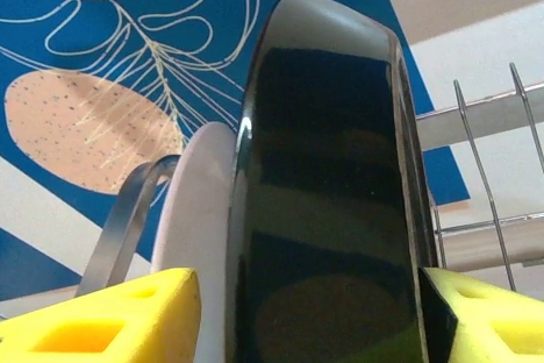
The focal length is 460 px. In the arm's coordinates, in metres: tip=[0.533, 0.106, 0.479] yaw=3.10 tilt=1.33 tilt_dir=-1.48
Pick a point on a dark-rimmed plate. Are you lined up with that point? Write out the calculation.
Dark-rimmed plate: at (321, 140)
Going straight down, the gripper lands at: (307, 291)
Gap right in the image ≈ 0.014 m
Gap up in the image ≈ 0.017 m
Image right, in the arm's axes = (cos(yaw), sin(yaw)) = (cos(3.10), sin(3.10)) = (-0.999, 0.042)
Image up, in the arm's axes = (-sin(yaw), cos(yaw)) = (-0.042, -0.999)
Move = gap right * image right + gap up * image up = 0.014 * (-0.999, 0.042) + 0.017 * (-0.042, -0.999) = (-0.015, -0.016) m
New position = tip + move = (0.533, 0.106) + (-0.015, -0.016) = (0.518, 0.090) m
Distance to move = sqrt((-0.015)^2 + (-0.016)^2) = 0.022 m
Lined up (within 0.02 m)? 0.022 >= 0.02, so no
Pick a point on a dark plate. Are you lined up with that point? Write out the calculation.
Dark plate: at (328, 233)
Going straight down, the gripper lands at: (307, 291)
Gap right in the image ≈ 0.012 m
Gap up in the image ≈ 0.000 m
Image right, in the arm's axes = (cos(yaw), sin(yaw)) = (cos(3.10), sin(3.10)) = (-0.999, 0.042)
Image up, in the arm's axes = (-sin(yaw), cos(yaw)) = (-0.042, -0.999)
Move = gap right * image right + gap up * image up = 0.012 * (-0.999, 0.042) + 0.000 * (-0.042, -0.999) = (-0.012, 0.001) m
New position = tip + move = (0.533, 0.106) + (-0.012, 0.001) = (0.521, 0.107) m
Distance to move = sqrt((-0.012)^2 + 0.001^2) = 0.012 m
Lined up (within 0.02 m)? 0.012 < 0.02, so yes
